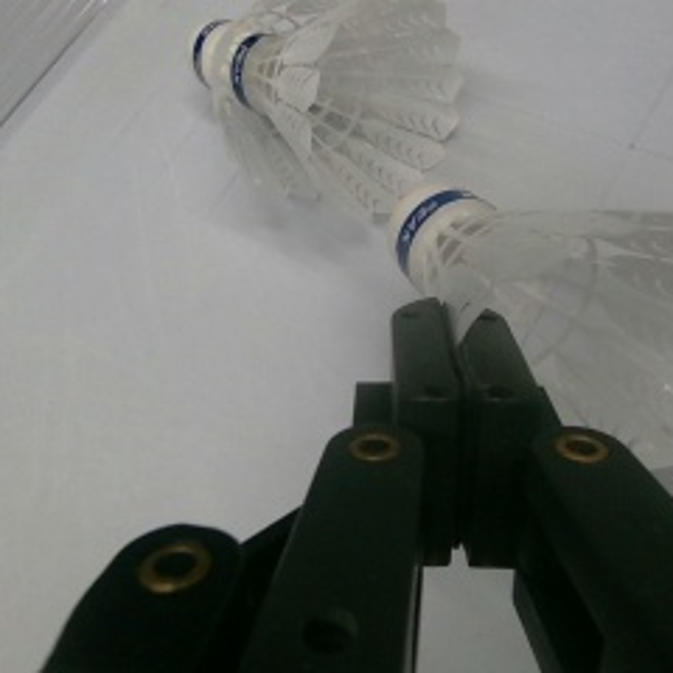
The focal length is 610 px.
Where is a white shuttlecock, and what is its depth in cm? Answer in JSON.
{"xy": [293, 102], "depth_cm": 17.4}
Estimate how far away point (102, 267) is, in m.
0.219
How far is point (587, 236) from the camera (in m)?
0.122
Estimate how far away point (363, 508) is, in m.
0.063
